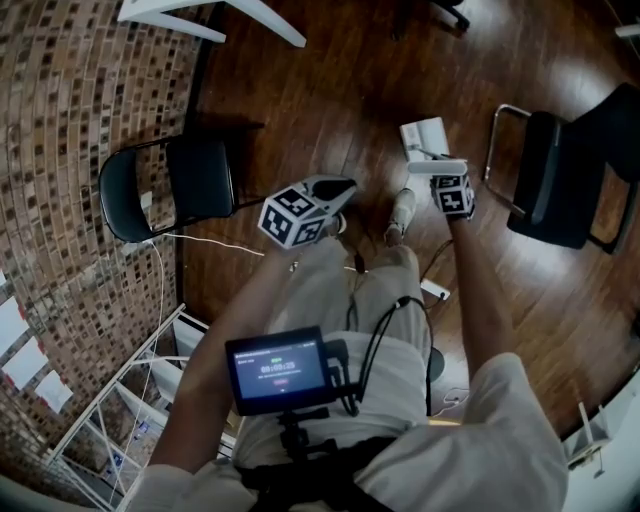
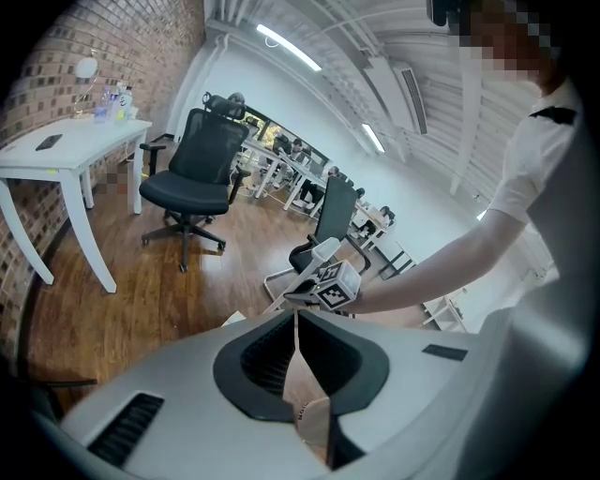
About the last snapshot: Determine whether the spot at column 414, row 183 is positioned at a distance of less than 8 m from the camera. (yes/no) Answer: Yes.
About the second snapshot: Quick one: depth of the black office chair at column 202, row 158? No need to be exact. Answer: Approximately 0.9 m.
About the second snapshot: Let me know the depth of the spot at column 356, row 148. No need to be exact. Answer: Approximately 4.6 m.
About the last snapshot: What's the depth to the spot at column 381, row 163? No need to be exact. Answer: Approximately 4.0 m.
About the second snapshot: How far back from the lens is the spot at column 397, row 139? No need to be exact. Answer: Approximately 2.8 m.
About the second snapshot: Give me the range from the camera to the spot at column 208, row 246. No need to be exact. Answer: Approximately 1.1 m.
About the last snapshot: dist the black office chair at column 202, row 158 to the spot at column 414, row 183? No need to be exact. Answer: Approximately 4.9 m.
